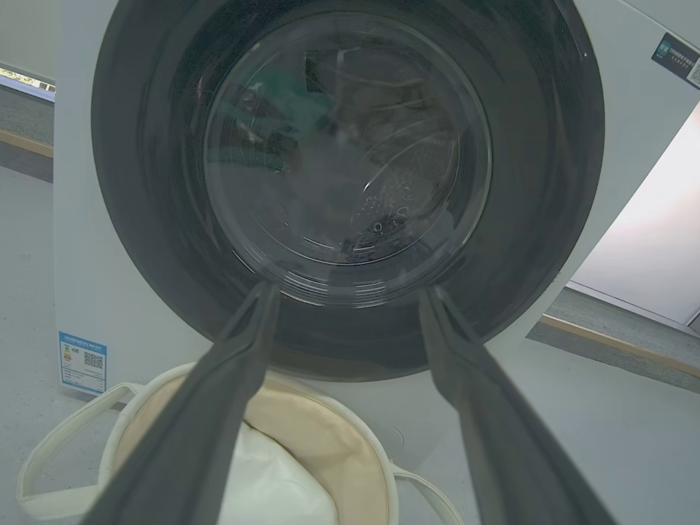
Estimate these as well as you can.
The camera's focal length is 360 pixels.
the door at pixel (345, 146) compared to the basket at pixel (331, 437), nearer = door
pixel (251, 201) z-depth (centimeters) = 42.5
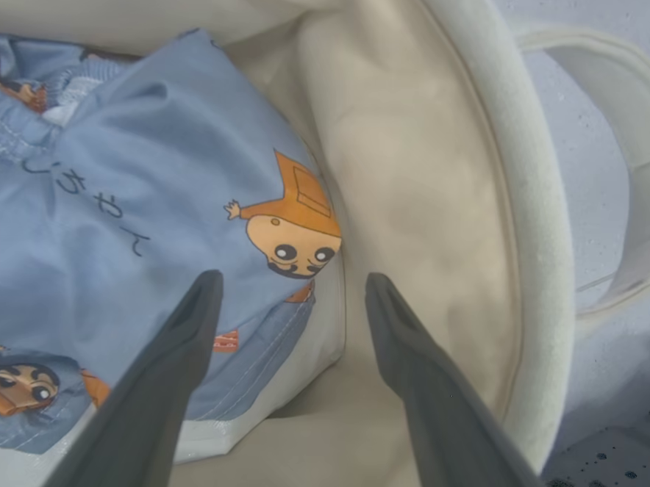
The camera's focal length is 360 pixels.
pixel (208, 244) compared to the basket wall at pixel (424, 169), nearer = basket wall at pixel (424, 169)
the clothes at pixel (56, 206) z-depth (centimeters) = 13.0
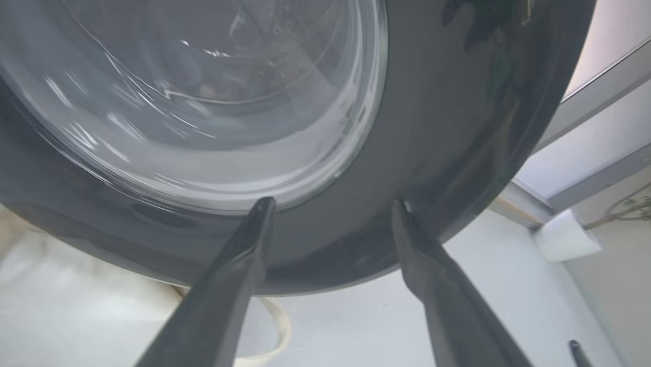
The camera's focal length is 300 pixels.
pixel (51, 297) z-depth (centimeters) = 40.9
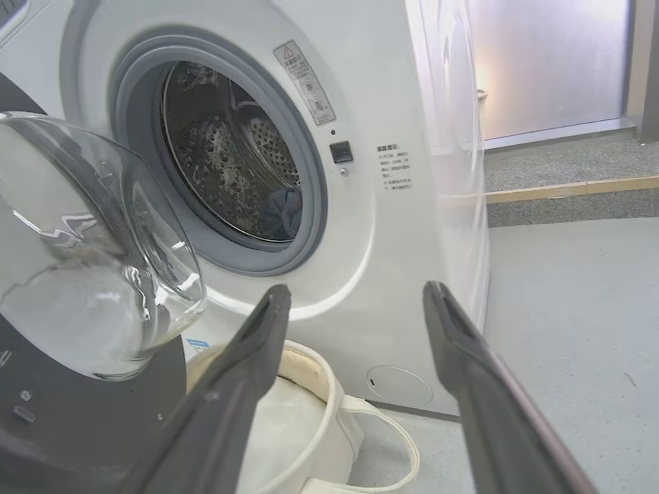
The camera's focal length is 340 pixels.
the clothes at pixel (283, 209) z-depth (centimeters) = 74.5
